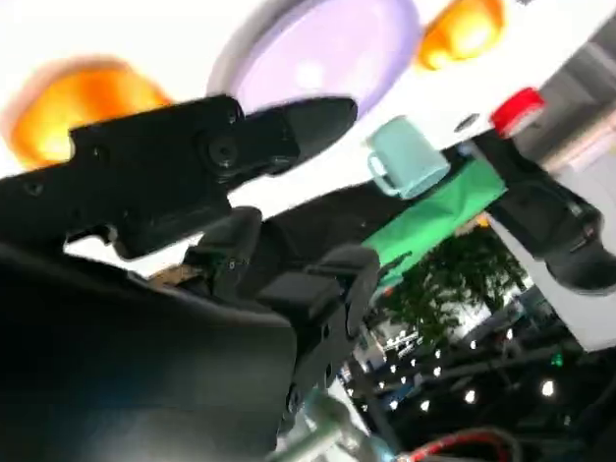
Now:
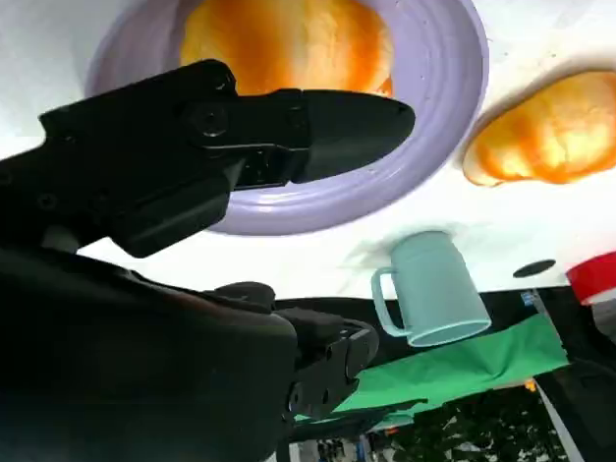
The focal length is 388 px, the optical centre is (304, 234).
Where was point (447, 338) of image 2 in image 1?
[423, 187]
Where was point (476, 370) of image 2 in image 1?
[442, 214]
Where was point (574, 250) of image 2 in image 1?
[490, 100]
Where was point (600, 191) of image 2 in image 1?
[497, 55]
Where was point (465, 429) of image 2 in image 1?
[441, 278]
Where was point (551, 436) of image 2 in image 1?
[508, 261]
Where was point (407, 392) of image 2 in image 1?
[397, 249]
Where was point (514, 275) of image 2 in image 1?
[455, 131]
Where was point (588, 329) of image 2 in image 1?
[515, 158]
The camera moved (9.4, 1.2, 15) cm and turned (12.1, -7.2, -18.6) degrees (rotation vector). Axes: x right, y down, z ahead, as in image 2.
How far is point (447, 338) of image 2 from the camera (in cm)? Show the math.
Same point in image 1: (423, 187)
Lens distortion: small
Corrected for the turn = (423, 187) rotated by (-12.1, 7.2, 18.6) degrees = (475, 319)
Shift in x = 475 - 447 = 28 px
Pixels from centre = 475 - 304 = 171 px
Depth = (focal length * move right - pixels from centre * move ahead) / shift = (388 * 9.4 - 171 * 15) / 28 = (3647.2 - 2565) / 28 = 1082.2 / 28 = 38.6 cm
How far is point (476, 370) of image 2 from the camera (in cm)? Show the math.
Same point in image 1: (442, 214)
Lens distortion: small
Corrected for the turn = (442, 214) rotated by (-12.1, 7.2, 18.6) degrees = (489, 354)
Shift in y = 354 - 370 = -16 px
Pixels from centre = 354 - 234 = 120 px
Depth = (focal length * move down - pixels from centre * move ahead) / shift = (388 * 1.2 - 120 * 15) / (-16) = (465.6 - 1800) / (-16) = -1334.4 / (-16) = 83.4 cm
